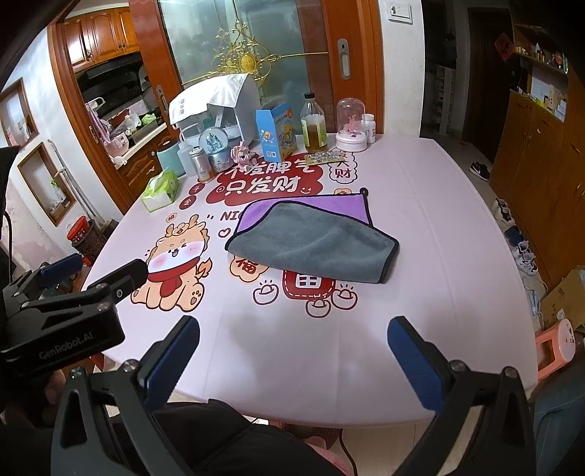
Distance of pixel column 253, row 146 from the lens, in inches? Approx. 30 inches
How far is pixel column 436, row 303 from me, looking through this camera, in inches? Approx. 12 inches
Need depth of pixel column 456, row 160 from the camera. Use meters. Approx. 1.84 meters
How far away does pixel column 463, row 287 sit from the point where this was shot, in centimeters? Approx. 32 centimeters
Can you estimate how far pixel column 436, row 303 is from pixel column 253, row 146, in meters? Approx. 0.77 meters
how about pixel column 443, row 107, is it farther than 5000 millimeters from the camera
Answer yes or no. No
